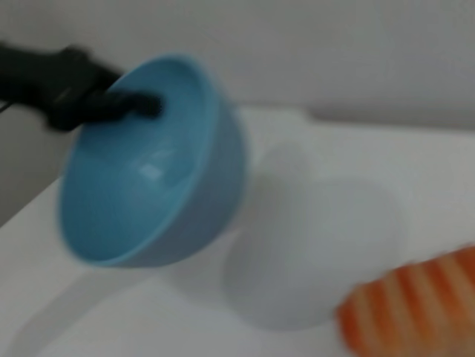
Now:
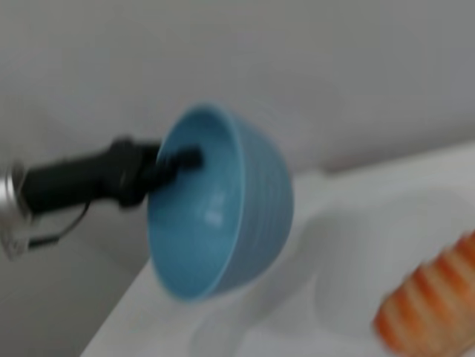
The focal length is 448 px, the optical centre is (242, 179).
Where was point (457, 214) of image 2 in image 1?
[428, 220]
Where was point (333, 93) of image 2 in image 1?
[334, 42]
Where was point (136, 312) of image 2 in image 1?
[52, 213]
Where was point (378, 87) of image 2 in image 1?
[385, 51]
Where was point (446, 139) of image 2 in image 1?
[432, 129]
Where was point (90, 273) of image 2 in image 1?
[11, 151]
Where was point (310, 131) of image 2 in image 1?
[293, 75]
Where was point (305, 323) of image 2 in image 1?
[236, 286]
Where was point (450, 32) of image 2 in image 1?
out of view
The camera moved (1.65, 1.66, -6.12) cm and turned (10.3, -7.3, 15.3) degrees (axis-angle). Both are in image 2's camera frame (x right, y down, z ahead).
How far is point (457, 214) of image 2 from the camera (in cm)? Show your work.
In image 1: (428, 220)
Lens distortion: small
Without the rotation = (428, 220) rotated by (-10.3, 7.3, -15.3) degrees = (520, 244)
Shift in x = 520 - 457 = 63 px
Pixels from centre = 520 - 242 = 278 px
Depth = (focal length × move right - pixels from centre × move ahead) / shift = (448 × 1.65 - 278 × (-6.12)) / 63 = (739.2 - (-1701.36)) / 63 = 2440.56 / 63 = 38.7 cm
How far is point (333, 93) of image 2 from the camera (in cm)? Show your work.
In image 1: (334, 42)
Lens distortion: small
Without the rotation = (334, 42) rotated by (-10.3, 7.3, -15.3) degrees = (361, 96)
Shift in x = 361 - 333 = 28 px
Pixels from centre = 361 - 242 = 119 px
Depth = (focal length × move right - pixels from centre × move ahead) / shift = (448 × 1.65 - 119 × (-6.12)) / 28 = (739.2 - (-728.28)) / 28 = 1467.48 / 28 = 52.4 cm
